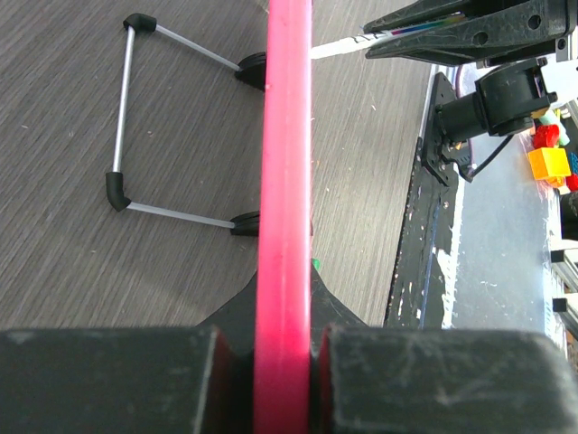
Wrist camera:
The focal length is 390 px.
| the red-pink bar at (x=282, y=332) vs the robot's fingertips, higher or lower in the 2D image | lower |
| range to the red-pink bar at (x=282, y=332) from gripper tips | 3.7 in |
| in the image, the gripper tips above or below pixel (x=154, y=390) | above |
